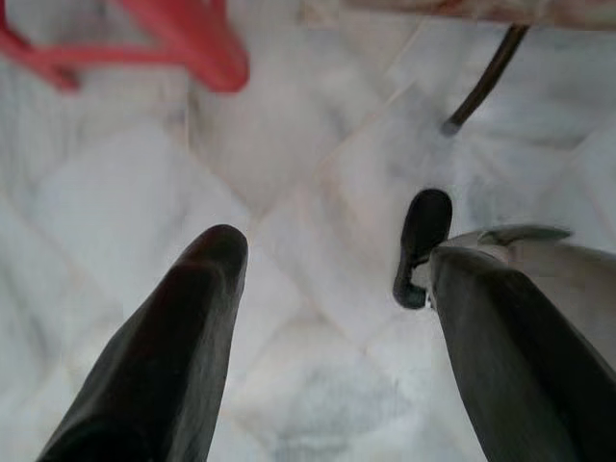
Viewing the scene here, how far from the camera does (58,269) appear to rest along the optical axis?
0.686 metres

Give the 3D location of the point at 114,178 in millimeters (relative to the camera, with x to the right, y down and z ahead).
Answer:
(-341, -89, 667)

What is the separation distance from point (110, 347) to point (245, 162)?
0.607 metres

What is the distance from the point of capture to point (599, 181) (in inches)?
24.22

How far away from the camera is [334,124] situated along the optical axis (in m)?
0.635

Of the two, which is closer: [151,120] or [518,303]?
[518,303]

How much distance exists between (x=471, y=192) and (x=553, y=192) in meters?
0.131

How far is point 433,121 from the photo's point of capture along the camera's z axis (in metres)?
0.623

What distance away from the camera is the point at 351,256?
645 millimetres

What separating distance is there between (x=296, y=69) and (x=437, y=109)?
23.6cm

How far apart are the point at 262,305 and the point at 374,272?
0.647 feet

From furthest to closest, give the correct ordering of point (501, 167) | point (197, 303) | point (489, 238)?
point (501, 167) > point (489, 238) > point (197, 303)

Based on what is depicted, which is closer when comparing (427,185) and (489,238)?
(489,238)

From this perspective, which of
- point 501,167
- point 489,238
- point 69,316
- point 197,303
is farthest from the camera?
point 69,316

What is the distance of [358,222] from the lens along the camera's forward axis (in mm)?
642

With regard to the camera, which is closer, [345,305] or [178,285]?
[178,285]

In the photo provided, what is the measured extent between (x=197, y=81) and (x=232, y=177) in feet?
0.558

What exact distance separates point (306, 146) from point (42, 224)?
0.486m

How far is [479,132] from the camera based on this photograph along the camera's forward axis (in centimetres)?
62.0

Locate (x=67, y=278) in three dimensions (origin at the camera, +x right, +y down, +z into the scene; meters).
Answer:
(-0.434, 0.086, 0.686)

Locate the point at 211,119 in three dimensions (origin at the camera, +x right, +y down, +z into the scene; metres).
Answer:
(-0.168, -0.185, 0.648)

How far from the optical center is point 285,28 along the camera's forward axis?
0.629m

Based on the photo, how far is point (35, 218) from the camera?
682 mm
